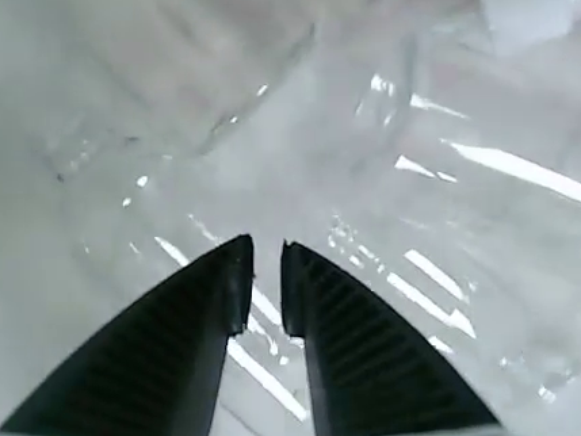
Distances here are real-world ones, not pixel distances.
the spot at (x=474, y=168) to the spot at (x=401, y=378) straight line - 8.8 centimetres.
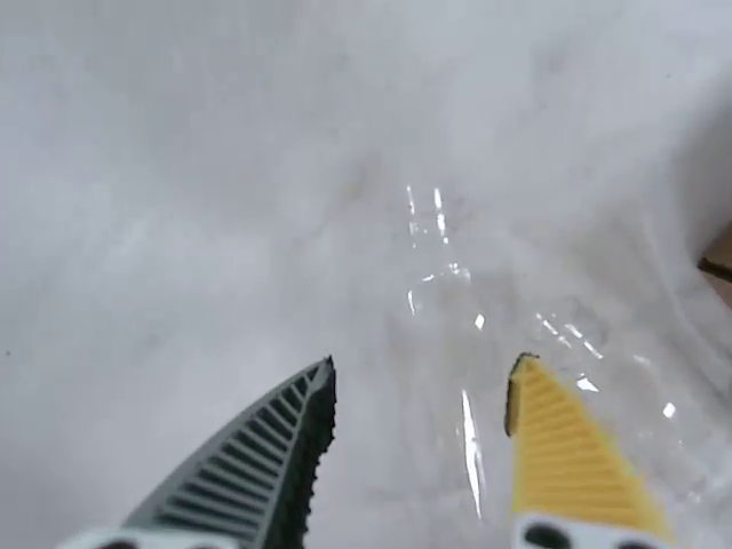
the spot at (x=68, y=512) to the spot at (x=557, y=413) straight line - 15.9 centimetres.
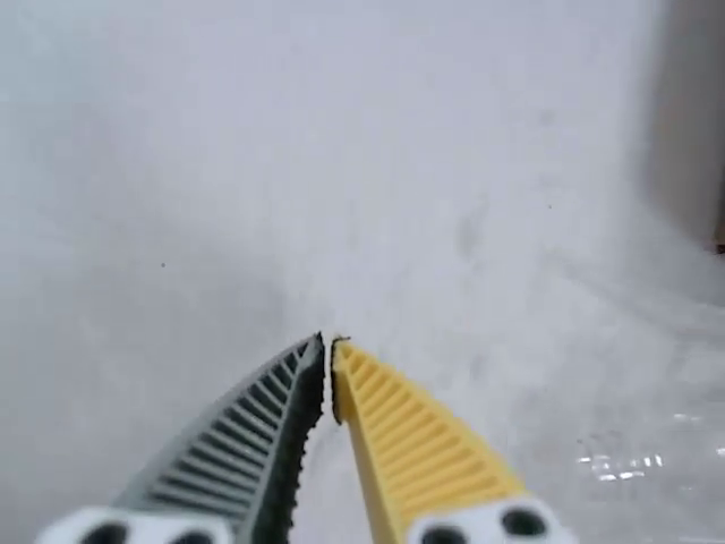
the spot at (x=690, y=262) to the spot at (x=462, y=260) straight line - 8.4 centimetres.
